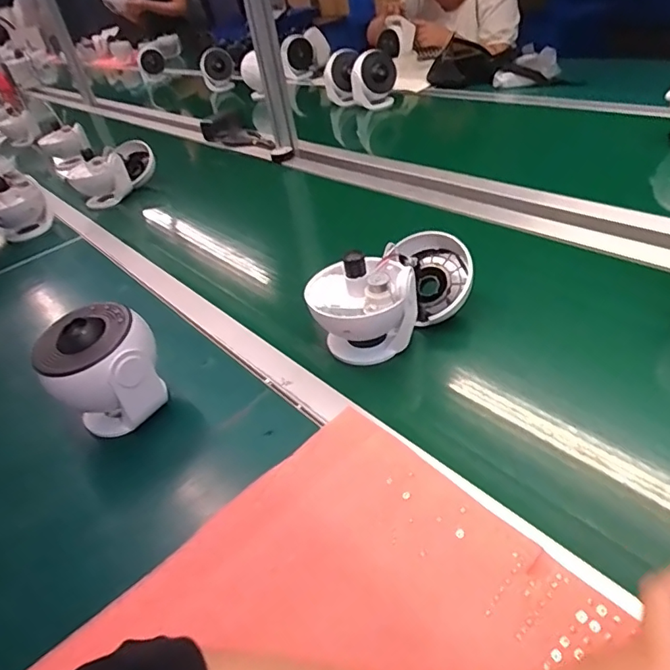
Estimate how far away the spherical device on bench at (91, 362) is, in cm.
56.1
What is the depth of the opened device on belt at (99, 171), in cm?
120.5
